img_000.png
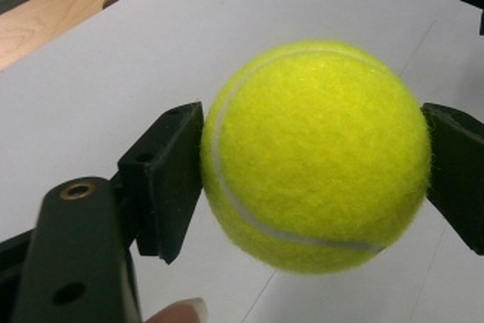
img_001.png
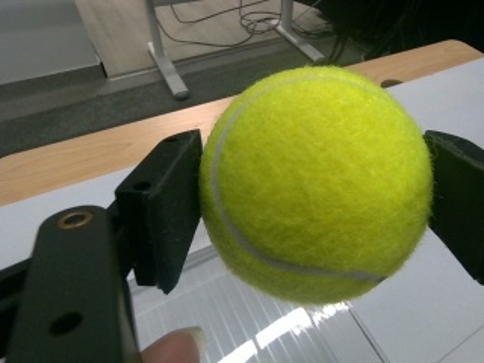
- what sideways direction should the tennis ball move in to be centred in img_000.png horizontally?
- left
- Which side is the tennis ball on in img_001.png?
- right
